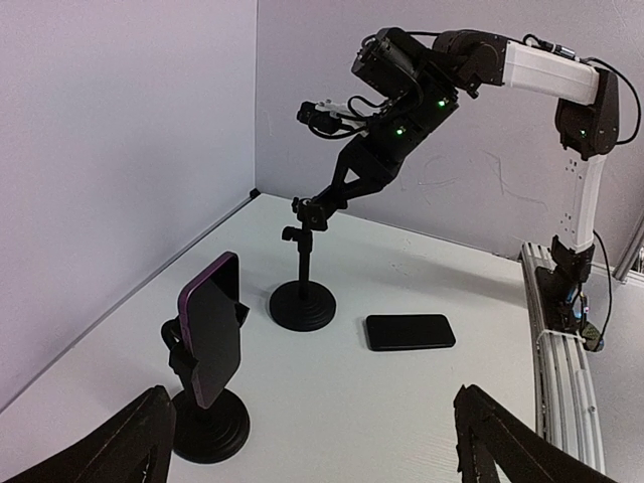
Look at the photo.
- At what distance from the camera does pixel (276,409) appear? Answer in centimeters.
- 41.1 centimetres
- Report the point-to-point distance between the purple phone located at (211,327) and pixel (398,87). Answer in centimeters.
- 28.9 centimetres
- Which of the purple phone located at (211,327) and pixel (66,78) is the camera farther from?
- pixel (66,78)
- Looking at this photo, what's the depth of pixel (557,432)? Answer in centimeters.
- 34.6 centimetres
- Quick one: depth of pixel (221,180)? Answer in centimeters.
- 81.0 centimetres
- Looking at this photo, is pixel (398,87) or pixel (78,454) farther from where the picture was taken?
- pixel (398,87)
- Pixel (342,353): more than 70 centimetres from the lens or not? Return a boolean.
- false
